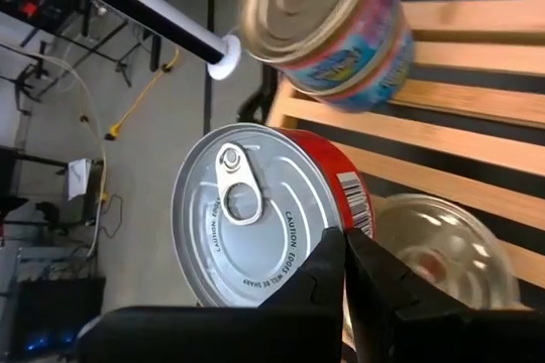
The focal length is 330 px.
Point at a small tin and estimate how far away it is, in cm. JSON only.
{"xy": [372, 86], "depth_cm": 20.2}
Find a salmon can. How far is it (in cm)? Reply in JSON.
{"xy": [269, 187], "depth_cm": 12.9}
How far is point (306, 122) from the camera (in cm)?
26.5
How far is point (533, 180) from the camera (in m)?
0.170
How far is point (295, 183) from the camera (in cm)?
12.2
